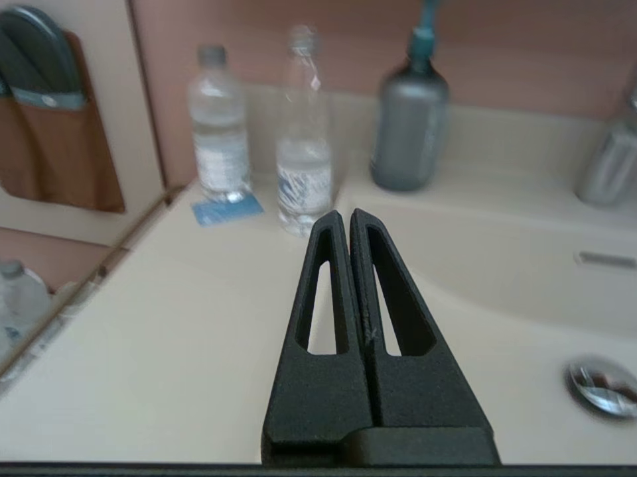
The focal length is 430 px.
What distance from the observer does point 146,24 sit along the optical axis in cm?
53.7

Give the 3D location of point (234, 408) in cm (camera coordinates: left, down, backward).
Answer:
(6.6, 13.4, -33.4)

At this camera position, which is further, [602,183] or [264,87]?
[264,87]

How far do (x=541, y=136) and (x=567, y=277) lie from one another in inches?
6.70

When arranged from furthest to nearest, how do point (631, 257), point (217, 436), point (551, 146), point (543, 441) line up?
point (551, 146) > point (631, 257) > point (543, 441) > point (217, 436)

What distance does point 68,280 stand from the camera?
35.14 inches

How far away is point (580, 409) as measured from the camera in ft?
1.360

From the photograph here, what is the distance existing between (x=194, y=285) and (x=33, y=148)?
16.95 inches

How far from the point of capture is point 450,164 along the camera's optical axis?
1.816 ft

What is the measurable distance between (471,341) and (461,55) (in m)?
0.324

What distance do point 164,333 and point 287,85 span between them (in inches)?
10.47

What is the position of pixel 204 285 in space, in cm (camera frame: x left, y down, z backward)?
(11.8, 4.9, -43.8)

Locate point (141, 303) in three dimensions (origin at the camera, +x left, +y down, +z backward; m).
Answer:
(0.173, 0.063, -0.414)

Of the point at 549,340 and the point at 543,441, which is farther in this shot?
the point at 549,340

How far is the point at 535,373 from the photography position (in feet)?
1.455

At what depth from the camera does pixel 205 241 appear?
494 millimetres

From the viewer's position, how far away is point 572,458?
0.375m

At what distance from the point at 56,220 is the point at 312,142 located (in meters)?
0.567

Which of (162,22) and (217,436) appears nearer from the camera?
(217,436)

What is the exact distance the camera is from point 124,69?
56.8cm

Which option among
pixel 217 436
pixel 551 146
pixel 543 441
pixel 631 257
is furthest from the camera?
pixel 551 146

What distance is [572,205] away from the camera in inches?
19.28

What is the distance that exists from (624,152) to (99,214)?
756 millimetres
